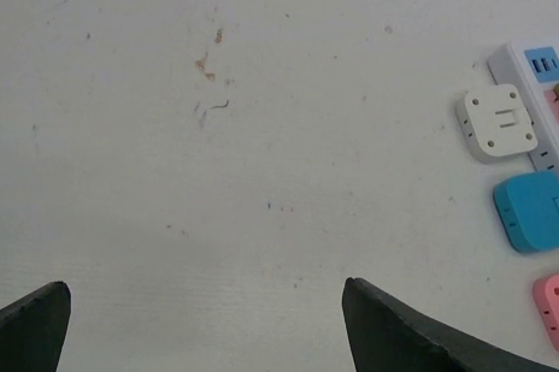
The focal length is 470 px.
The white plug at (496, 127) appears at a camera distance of 40cm.
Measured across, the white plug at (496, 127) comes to 6cm.
